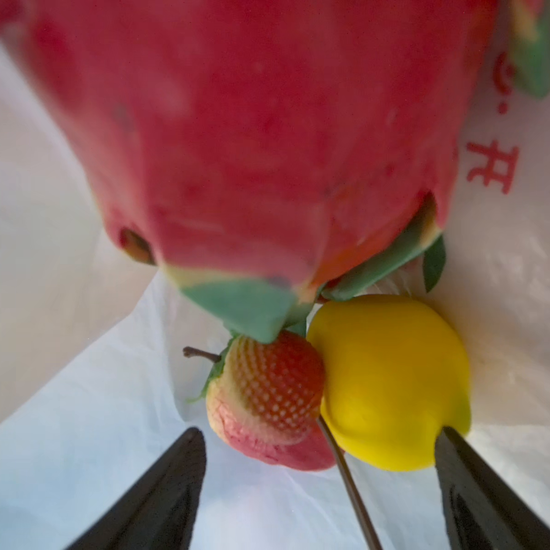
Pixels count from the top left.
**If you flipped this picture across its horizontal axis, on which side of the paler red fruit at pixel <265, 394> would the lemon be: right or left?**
Right.

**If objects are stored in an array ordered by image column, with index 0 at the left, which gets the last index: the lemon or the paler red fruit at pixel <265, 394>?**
The lemon.

